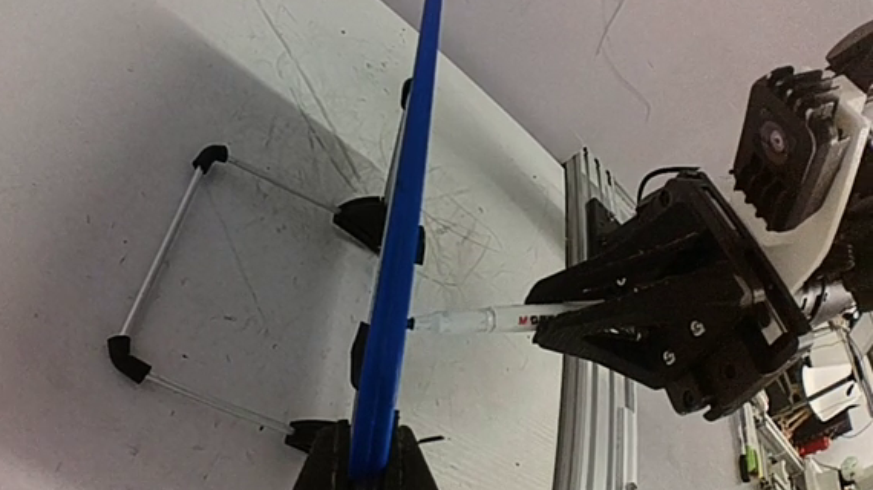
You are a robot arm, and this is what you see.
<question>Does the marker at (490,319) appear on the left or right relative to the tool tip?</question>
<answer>Right.</answer>
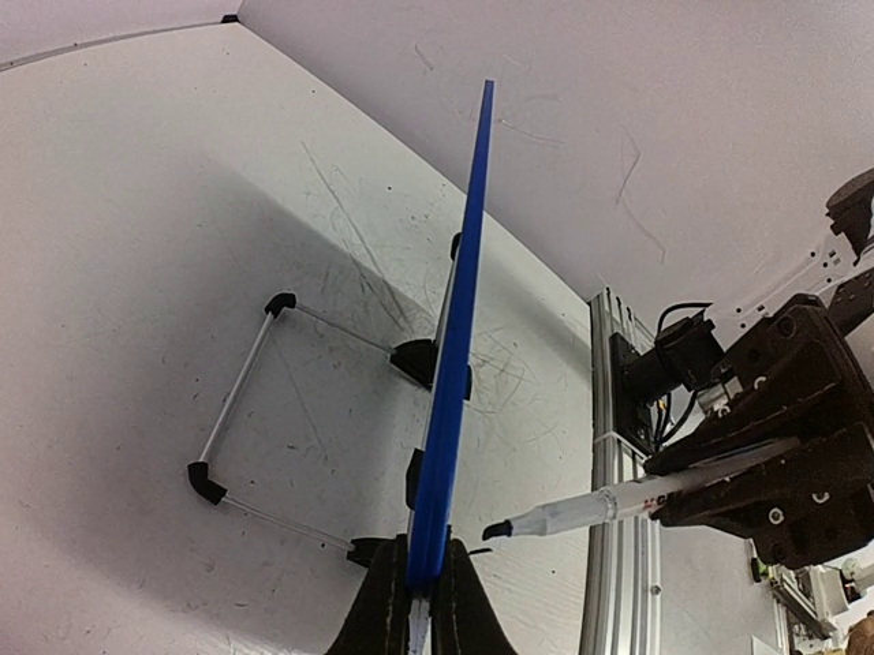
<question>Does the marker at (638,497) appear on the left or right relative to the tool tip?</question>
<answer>Right.</answer>
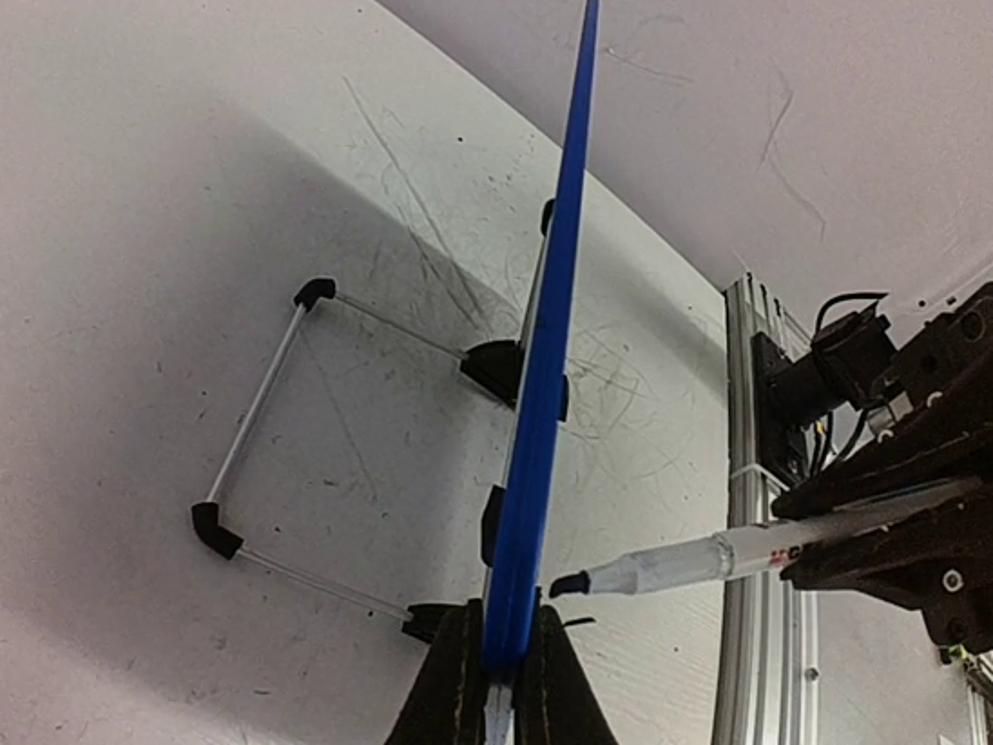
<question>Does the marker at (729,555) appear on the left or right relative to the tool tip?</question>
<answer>Right.</answer>
